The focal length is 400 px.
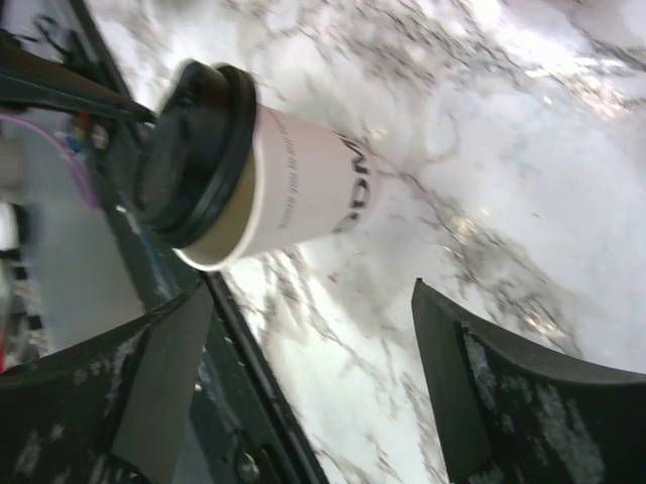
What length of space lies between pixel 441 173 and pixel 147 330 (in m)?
0.178

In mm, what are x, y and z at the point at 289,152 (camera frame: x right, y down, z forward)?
(-16, -41, 177)

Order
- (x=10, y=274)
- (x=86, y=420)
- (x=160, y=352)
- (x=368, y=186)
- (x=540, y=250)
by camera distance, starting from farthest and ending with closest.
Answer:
(x=10, y=274), (x=368, y=186), (x=540, y=250), (x=160, y=352), (x=86, y=420)

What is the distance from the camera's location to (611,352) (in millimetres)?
180

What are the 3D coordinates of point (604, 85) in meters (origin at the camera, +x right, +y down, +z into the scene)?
(0.123, -0.071, 0.174)

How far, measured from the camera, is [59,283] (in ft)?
2.231

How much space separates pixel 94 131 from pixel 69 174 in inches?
5.23

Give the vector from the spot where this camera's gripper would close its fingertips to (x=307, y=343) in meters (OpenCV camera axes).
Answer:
(-0.008, 0.057, 0.156)

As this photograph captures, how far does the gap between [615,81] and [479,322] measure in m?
0.142

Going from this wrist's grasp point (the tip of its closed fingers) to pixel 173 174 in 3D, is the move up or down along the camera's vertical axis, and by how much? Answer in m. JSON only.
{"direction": "up", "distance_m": 0.048}

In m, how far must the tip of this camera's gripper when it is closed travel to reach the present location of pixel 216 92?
0.089

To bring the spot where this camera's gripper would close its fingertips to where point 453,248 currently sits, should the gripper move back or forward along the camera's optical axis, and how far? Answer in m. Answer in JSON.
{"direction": "forward", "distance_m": 0.075}

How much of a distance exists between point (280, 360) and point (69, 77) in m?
0.242

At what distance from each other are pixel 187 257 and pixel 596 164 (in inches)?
7.67

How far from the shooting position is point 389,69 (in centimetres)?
24.1

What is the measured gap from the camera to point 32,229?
75.7 cm

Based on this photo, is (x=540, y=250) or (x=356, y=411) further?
(x=356, y=411)

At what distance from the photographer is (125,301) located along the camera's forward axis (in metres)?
0.508

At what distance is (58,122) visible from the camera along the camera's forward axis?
0.610 meters

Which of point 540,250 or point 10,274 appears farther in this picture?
point 10,274

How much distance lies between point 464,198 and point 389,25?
0.379 feet

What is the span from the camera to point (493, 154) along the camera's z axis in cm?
20.7

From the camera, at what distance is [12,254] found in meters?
0.810

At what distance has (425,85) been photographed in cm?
22.7

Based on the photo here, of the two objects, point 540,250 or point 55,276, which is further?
point 55,276

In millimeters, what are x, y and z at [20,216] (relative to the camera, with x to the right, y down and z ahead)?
(-596, -54, 764)

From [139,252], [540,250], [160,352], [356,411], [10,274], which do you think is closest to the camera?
[160,352]
